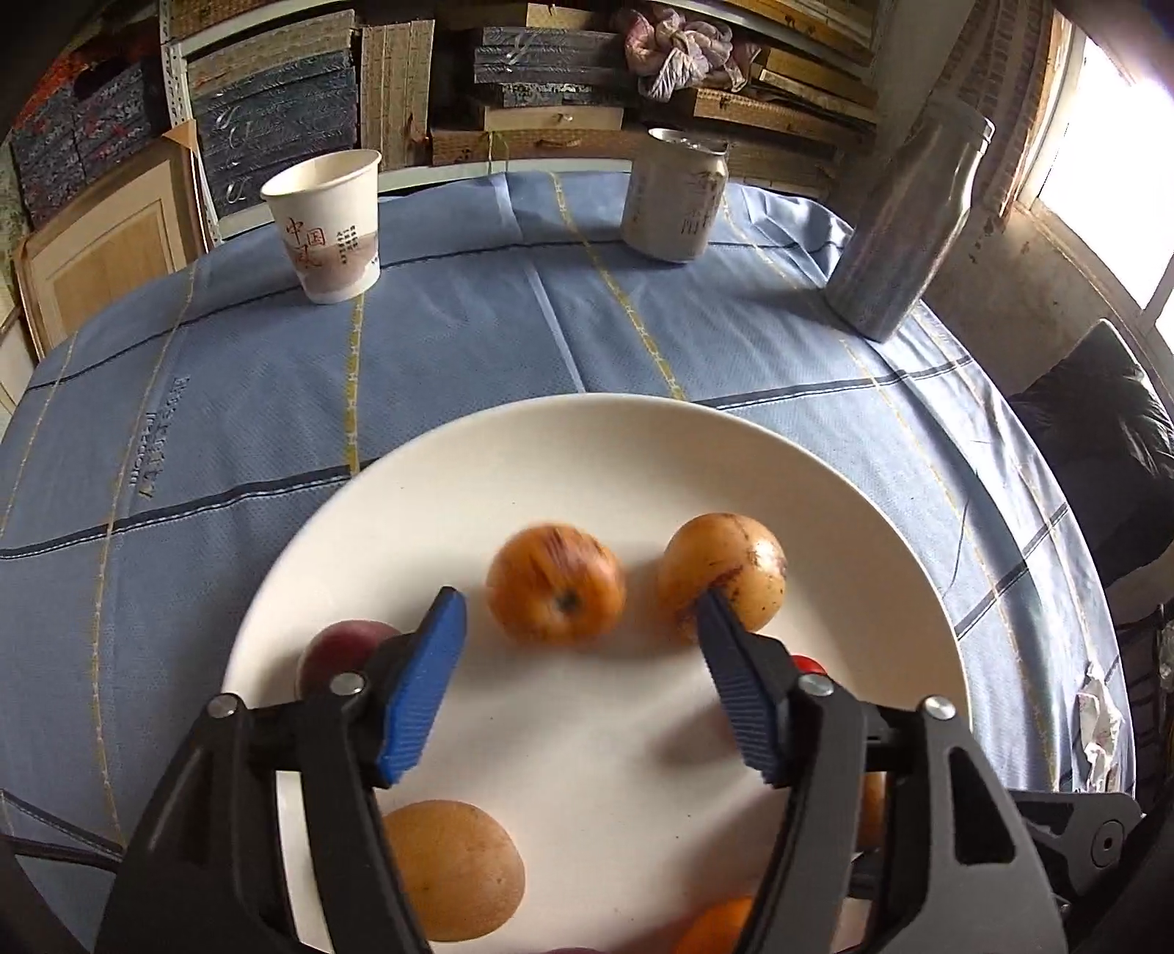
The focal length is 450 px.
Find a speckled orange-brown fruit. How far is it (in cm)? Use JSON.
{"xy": [556, 588], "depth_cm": 11.8}
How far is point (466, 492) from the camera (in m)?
0.150
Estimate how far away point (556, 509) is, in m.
0.163
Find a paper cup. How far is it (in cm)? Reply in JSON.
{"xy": [323, 203], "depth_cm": 17.5}
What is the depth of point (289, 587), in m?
0.111
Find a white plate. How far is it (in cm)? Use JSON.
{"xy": [613, 773], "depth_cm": 12.1}
